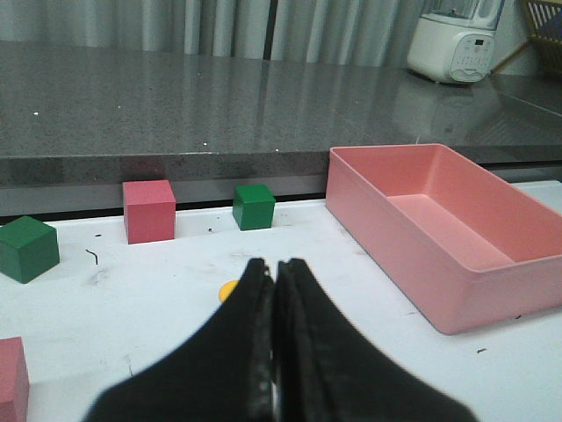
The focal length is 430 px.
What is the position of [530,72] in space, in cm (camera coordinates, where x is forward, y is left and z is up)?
(171.8, -98.5, 47.0)

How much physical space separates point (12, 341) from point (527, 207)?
0.650 meters

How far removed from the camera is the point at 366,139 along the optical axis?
76.8 centimetres

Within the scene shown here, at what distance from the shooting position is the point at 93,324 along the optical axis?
443 millimetres

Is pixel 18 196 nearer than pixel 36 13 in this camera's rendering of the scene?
Yes

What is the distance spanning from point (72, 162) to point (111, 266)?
14.7cm

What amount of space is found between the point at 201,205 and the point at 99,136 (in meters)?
0.175

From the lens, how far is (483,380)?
0.452 m

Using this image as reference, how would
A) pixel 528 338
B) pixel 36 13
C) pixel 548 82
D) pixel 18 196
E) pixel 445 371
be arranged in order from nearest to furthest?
pixel 445 371
pixel 528 338
pixel 18 196
pixel 36 13
pixel 548 82

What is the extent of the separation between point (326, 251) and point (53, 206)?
14.83 inches

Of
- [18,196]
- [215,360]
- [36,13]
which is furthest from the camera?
[36,13]

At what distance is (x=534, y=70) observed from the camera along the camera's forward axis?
171.8 cm

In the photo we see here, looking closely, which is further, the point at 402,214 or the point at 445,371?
the point at 402,214

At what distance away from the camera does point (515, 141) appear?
2.931ft

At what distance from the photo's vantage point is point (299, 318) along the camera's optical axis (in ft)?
0.290

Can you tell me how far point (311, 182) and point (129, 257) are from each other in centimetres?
31.2

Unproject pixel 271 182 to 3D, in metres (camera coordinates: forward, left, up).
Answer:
(0.686, 0.016, 0.015)

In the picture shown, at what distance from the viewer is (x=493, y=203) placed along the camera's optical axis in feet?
2.261

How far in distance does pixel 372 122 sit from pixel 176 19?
625 millimetres

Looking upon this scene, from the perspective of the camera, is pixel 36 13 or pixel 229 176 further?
pixel 36 13

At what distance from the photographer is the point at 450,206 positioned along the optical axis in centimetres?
76.5

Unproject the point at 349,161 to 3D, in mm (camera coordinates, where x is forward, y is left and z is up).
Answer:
(700, -110, 49)

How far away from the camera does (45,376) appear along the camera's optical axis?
384mm
